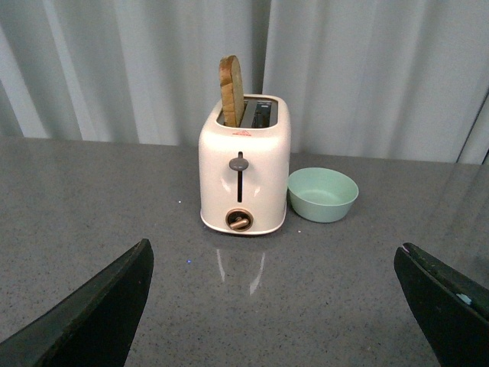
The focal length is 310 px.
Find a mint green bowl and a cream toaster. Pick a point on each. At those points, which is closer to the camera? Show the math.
Mint green bowl: pixel (323, 194), depth: about 57.1 cm
Cream toaster: pixel (243, 160), depth: about 37.3 cm
Compare the depths: 37.3 < 57.1
Answer: cream toaster
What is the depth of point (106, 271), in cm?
8.1
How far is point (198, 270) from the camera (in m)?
0.411
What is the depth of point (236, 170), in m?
0.373
